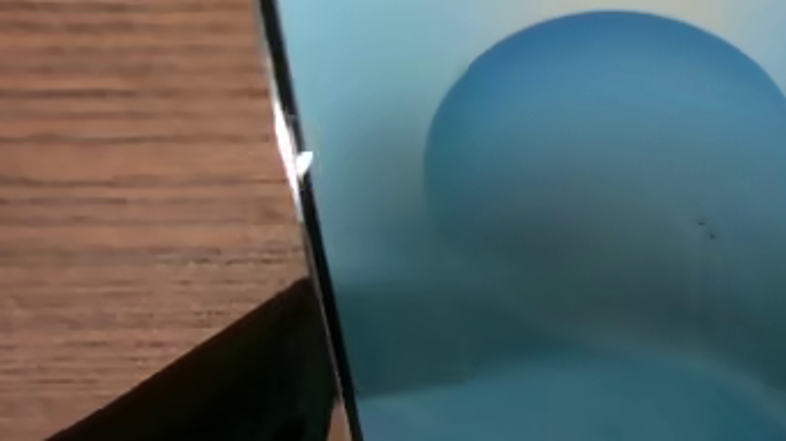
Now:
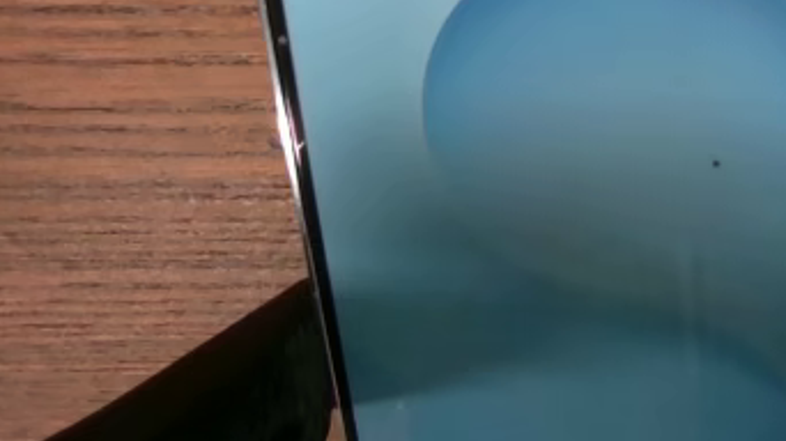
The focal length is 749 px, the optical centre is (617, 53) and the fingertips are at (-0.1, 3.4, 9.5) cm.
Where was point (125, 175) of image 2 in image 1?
[126, 243]
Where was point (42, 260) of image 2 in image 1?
[49, 321]
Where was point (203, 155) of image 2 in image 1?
[199, 223]
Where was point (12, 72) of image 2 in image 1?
[19, 150]
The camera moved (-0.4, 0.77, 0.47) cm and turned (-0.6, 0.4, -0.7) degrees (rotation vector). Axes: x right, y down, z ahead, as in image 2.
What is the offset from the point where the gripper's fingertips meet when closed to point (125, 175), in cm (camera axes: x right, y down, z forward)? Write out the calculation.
Same point in image 1: (126, 243)
Lens distortion: small
Without the rotation = (126, 243) rotated by (0.6, -0.4, 0.7) degrees = (118, 229)
Shift in y = 229 - 175 = 54 px
Pixels from centre = 229 - 53 = 176 px
Depth = (focal length · move down - pixels from centre · move ahead) / shift = (749 · 0.77 - 176 · 0.47) / 54 = (576.73 - 82.72) / 54 = 494.01 / 54 = 9.1 cm
Right of the camera = (x - centre x) · depth / focal length = (125 - 617) · 9.1 / 749 = -6.0 cm
Down from the camera = (y - centre y) · depth / focal length = (175 - 53) · 9.1 / 749 = 1.5 cm
From the fingertips = (right, down, depth) - fingertips = (-6.0, 1.5, 9.1) - (-0.1, 3.4, 9.5) = (-5.9, -1.9, -0.4) cm
If I closed now, would that point be between the fingertips? no
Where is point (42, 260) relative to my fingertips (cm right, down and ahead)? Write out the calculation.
Same point in image 1: (49, 321)
Lens distortion: small
Without the rotation = (49, 321) rotated by (0.6, -0.4, 0.7) degrees = (40, 307)
Shift in y = 307 - 260 = 47 px
Pixels from centre = 307 - 53 = 254 px
Depth = (focal length · move down - pixels from centre · move ahead) / shift = (749 · 0.77 - 254 · 0.47) / 47 = (576.73 - 119.38) / 47 = 457.35 / 47 = 9.7 cm
Right of the camera = (x - centre x) · depth / focal length = (42 - 617) · 9.7 / 749 = -7.4 cm
Down from the camera = (y - centre y) · depth / focal length = (260 - 53) · 9.7 / 749 = 2.7 cm
From the fingertips = (right, down, depth) - fingertips = (-7.4, 2.7, 9.7) - (-0.1, 3.4, 9.5) = (-7.3, -0.7, 0.2) cm
If I closed now, would that point be between the fingertips? no
